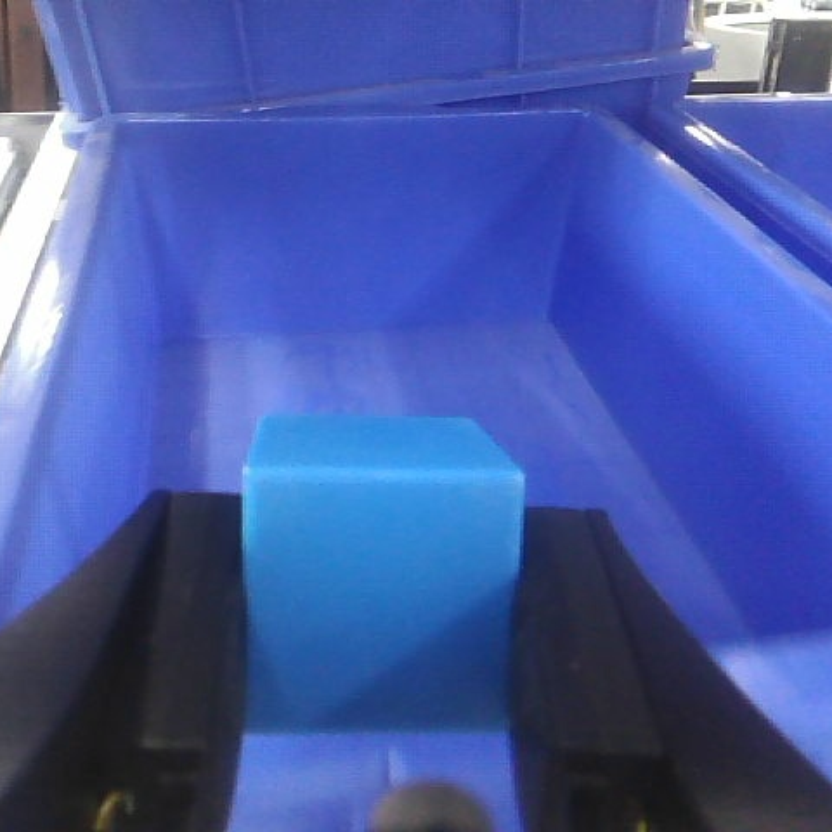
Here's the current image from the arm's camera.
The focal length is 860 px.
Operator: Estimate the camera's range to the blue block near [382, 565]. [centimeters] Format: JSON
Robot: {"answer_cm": 10.2}
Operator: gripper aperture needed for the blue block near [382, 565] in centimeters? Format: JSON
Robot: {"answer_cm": 3.2}
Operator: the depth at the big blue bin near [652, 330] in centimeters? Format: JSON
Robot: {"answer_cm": 52.4}
